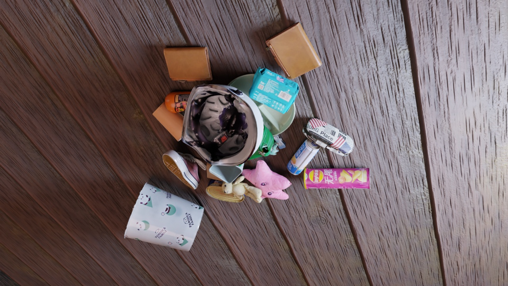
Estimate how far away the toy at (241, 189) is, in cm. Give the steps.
Edge pixels: (222, 183), (262, 199)
Actual size ≈ 15.0 cm
Size in the image = sqrt((262 - 222)^2 + (199 - 183)^2) = 43 px
Focal length ≈ 360 px
Distance from the camera = focal length * actual size / size in the image = 360 * 15.0 / 43 = 125.6 cm
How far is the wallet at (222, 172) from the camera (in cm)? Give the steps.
Edge pixels: (206, 170), (241, 172)
Actual size ≈ 12.6 cm
Size in the image = sqrt((241 - 206)^2 + (172 - 170)^2) = 35 px
Distance from the camera = focal length * actual size / size in the image = 360 * 12.6 / 35 = 129.6 cm
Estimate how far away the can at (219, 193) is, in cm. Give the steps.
Edge pixels: (208, 185), (243, 200)
Actual size ≈ 14.4 cm
Size in the image = sqrt((243 - 208)^2 + (200 - 185)^2) = 38 px
Distance from the camera = focal length * actual size / size in the image = 360 * 14.4 / 38 = 136.4 cm
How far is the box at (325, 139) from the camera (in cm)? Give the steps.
Edge pixels: (305, 125), (353, 149)
Actual size ≈ 16.3 cm
Size in the image = sqrt((353 - 305)^2 + (149 - 125)^2) = 54 px
Distance from the camera = focal length * actual size / size in the image = 360 * 16.3 / 54 = 108.7 cm
